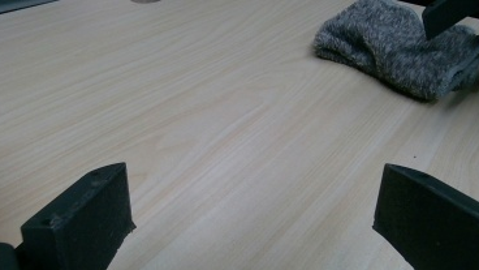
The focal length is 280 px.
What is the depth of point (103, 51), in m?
0.30
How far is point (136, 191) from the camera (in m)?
0.17
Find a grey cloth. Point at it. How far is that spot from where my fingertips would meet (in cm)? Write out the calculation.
Where the fingertips would meet: at (251, 175), depth ≈ 11.4 cm
Grey cloth: at (372, 39), depth ≈ 25.2 cm
Ahead = object depth - fingertip depth = 25.2 - 11.4 = 13.8 cm
Right of the fingertips ≈ 12.1 cm
Down from the fingertips ≈ -11.2 cm
Total distance = sqrt(ahead^2 + right^2 + down^2) = sqrt(13.8^2 + 12.1^2 + (-11.2)^2) = 21.5 cm
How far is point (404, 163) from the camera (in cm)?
18.7
